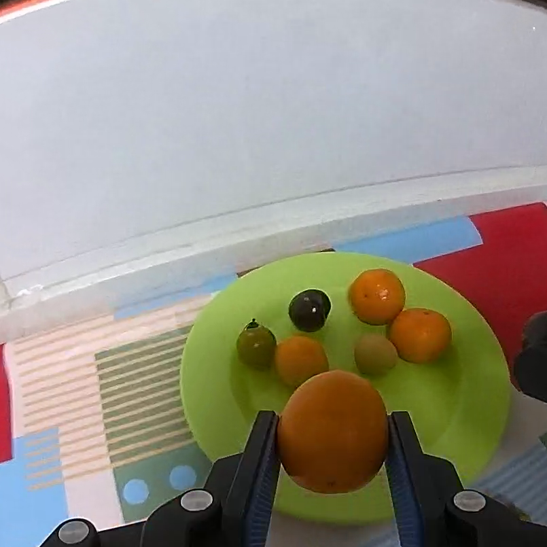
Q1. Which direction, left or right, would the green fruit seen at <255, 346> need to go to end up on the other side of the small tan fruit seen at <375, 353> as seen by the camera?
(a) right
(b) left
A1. (a)

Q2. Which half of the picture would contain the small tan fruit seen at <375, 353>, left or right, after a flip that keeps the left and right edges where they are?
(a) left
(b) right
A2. (b)

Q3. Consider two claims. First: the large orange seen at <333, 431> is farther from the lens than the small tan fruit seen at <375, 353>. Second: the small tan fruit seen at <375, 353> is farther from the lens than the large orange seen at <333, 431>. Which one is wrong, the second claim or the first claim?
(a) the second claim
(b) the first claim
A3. (b)

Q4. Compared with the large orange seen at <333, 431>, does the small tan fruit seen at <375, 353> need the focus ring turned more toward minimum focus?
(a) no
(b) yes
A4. (a)

